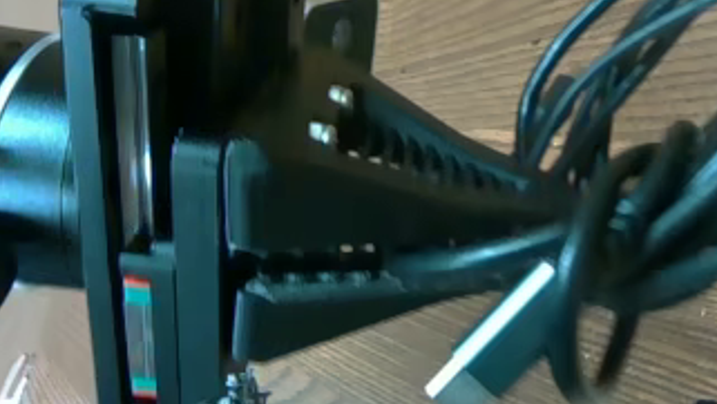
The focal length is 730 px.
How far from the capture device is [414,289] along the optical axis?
151 mm

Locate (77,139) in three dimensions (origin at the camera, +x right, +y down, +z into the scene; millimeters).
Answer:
(-48, -11, 136)

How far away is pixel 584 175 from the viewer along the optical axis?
0.565ft

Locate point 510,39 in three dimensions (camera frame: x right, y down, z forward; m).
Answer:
(0.086, -0.093, 0.401)

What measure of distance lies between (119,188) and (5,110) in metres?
0.027

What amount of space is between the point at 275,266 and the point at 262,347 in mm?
17

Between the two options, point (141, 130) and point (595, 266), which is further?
point (141, 130)

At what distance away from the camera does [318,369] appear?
17.76 inches

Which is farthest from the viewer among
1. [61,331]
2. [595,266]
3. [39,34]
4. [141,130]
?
[61,331]

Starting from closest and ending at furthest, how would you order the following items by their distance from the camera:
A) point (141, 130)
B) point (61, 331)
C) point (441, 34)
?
point (141, 130) → point (441, 34) → point (61, 331)

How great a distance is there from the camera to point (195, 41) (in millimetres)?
143

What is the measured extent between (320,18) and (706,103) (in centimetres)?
17.6

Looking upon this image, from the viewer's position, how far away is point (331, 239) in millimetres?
145

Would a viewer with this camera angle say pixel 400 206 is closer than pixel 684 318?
Yes

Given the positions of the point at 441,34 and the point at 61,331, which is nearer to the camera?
the point at 441,34

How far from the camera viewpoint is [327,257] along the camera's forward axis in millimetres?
149

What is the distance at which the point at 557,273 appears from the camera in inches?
4.58

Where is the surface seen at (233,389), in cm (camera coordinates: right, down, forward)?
(-2.5, 3.9, 16.0)

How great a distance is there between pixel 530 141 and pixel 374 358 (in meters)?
0.248

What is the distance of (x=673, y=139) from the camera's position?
11.5cm

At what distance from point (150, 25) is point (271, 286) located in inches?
2.11

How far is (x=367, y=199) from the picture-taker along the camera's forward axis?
14.3 centimetres

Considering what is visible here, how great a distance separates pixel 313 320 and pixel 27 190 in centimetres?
5.9
